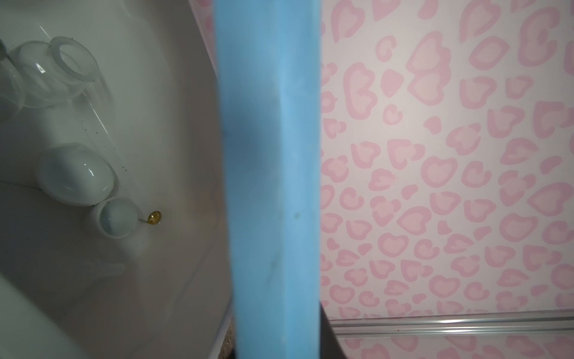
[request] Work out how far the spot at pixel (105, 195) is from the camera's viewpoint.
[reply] ~9.3 in.
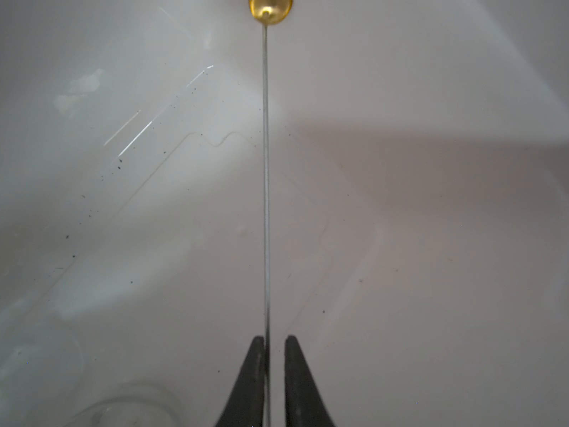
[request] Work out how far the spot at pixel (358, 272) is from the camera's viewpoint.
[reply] ~7.6 in.
